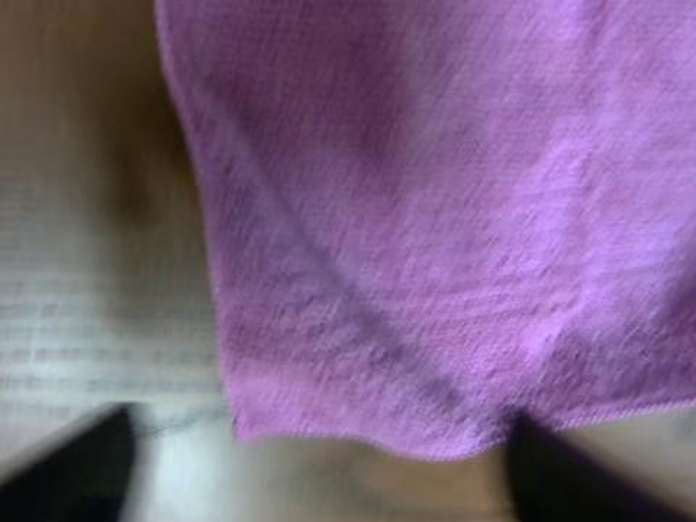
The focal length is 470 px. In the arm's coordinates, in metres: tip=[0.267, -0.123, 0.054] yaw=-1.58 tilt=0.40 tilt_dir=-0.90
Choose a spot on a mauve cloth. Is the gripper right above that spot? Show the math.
Mauve cloth: at (485, 164)
Spot straight below the gripper: (252, 325)
Gap right in the image ≈ 0.084 m
Gap up in the image ≈ 0.053 m
Image right, in the arm's axes = (cos(yaw), sin(yaw)) = (cos(-1.58), sin(-1.58)) = (-0.009, -1.000)
Image up, in the arm's axes = (-sin(yaw), cos(yaw)) = (1.000, -0.009)
Move = gap right × image right + gap up × image up = 0.084 × (-0.009, -1.000) + 0.053 × (1.000, -0.009) = (0.052, -0.084) m
New position = tip + move = (0.267, -0.123) + (0.052, -0.084) = (0.319, -0.207) m
Distance to move = √(0.052² + (-0.084)²) = 0.099 m
Lined up (within 0.02 m)? 0.099 ≥ 0.02, so no
